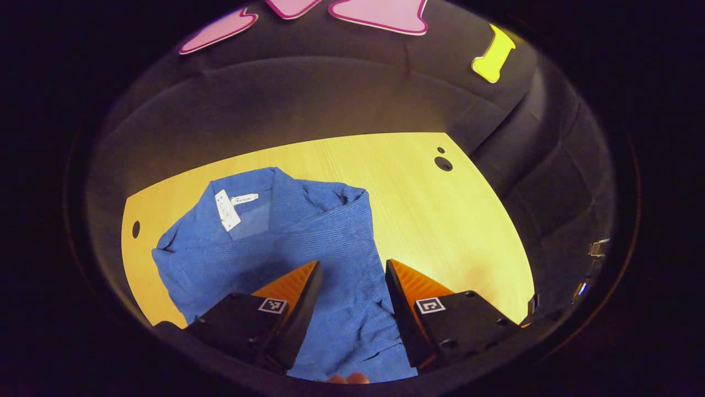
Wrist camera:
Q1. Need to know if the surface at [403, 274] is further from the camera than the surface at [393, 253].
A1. no

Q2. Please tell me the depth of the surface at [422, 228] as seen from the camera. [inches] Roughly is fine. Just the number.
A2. 13

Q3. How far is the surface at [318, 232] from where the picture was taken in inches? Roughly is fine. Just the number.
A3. 10

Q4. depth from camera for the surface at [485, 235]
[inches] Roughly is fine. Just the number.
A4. 13

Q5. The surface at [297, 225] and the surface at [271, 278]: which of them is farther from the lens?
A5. surface at [297, 225]

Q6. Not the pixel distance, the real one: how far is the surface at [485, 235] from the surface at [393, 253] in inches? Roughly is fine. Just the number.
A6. 10

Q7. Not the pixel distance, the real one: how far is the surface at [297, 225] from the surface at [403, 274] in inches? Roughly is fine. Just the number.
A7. 8

